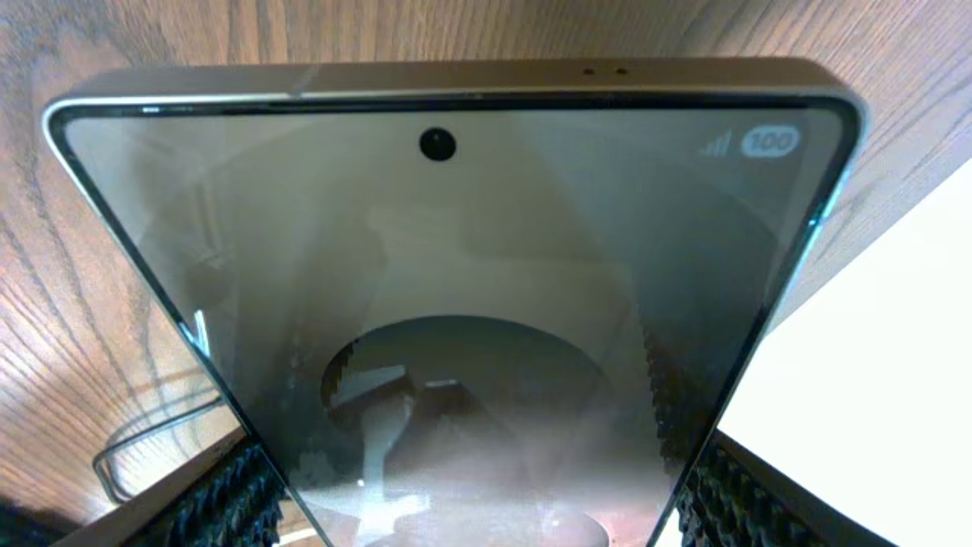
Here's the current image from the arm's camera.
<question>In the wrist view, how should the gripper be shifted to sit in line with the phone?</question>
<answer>left by 0.1 inches, up by 1.9 inches</answer>
